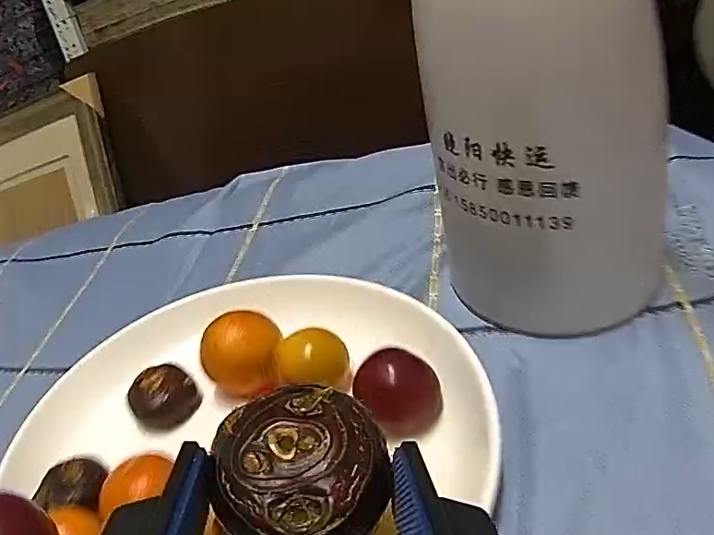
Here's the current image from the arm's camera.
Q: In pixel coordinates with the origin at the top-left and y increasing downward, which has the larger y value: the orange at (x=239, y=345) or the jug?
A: the orange
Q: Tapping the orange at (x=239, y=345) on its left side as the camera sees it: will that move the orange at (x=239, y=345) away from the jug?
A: no
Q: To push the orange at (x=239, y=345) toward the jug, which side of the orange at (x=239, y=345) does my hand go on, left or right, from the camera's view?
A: left
